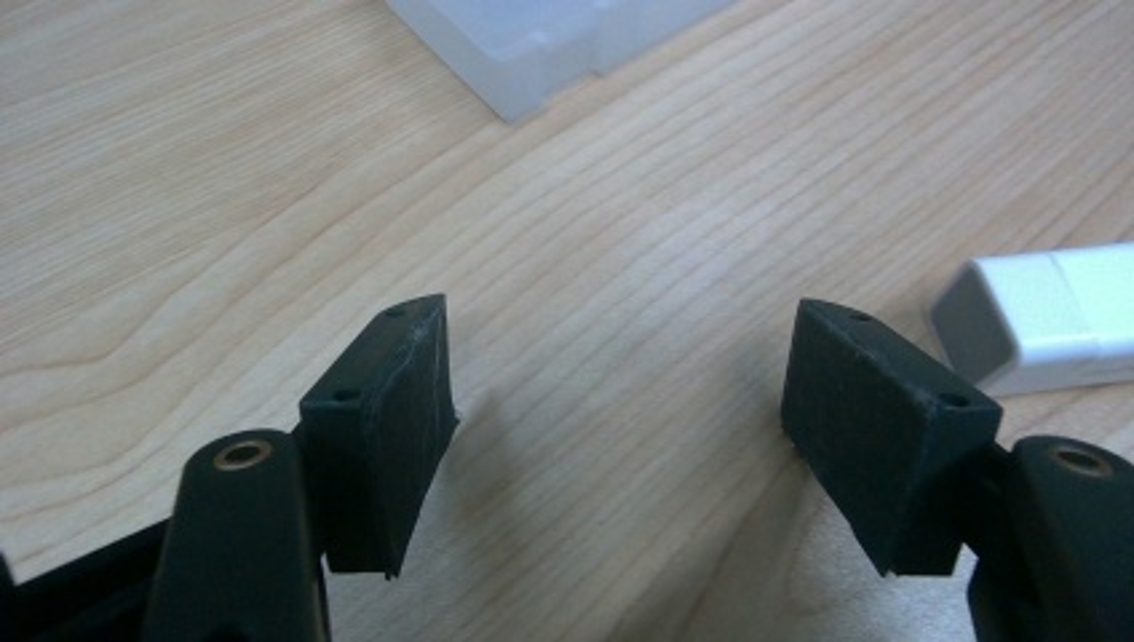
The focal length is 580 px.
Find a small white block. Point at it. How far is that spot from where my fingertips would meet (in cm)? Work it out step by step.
Where the fingertips would meet: at (616, 359), depth ~ 11.4 cm
Small white block: at (1033, 311), depth ~ 9.1 cm
Forward = object depth - fingertip depth = 9.1 - 11.4 = -2.3 cm
Right of the fingertips ~ 6.4 cm
Down from the fingertips ~ -0.9 cm
Straight-line distance = sqrt(forward**2 + right**2 + down**2) = sqrt((-2.3)**2 + 6.4**2 + (-0.9)**2) = 6.9 cm
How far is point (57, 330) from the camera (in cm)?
13.2
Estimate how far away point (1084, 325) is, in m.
0.090
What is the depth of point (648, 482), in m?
0.105
